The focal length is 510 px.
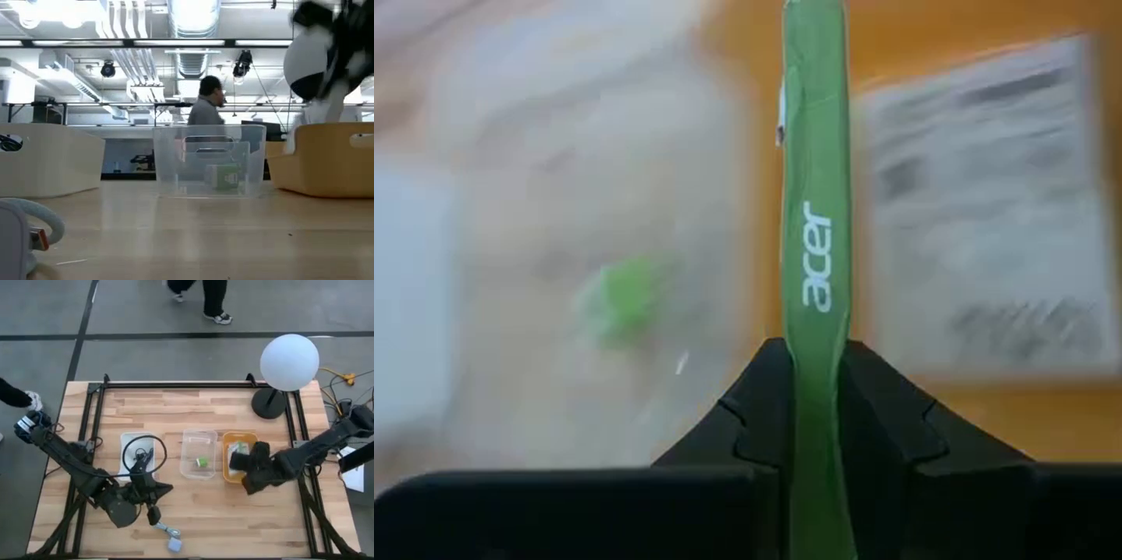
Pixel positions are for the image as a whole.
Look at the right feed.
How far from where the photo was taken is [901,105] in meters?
0.213

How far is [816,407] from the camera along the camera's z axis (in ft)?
0.295

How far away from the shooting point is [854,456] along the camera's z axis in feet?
0.278

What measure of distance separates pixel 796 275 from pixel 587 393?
0.248 m

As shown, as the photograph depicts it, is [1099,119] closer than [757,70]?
Yes

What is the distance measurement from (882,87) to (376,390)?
348 mm

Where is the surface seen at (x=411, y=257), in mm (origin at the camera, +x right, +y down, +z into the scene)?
(-229, -16, 354)

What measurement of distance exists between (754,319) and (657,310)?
63mm

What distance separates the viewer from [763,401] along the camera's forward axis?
75mm

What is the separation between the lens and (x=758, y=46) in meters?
0.266

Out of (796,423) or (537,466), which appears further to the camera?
(537,466)

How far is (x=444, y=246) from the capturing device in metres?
0.377

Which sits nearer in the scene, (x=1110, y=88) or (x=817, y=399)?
(x=817, y=399)

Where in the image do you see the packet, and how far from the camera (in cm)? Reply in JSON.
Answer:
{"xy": [813, 234], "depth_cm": 10.2}

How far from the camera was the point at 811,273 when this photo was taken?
0.326 feet

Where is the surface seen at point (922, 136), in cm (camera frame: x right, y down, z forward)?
(7.2, -5.9, 20.6)

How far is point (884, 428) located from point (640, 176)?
0.261 meters

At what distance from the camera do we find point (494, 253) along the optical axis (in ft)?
1.216
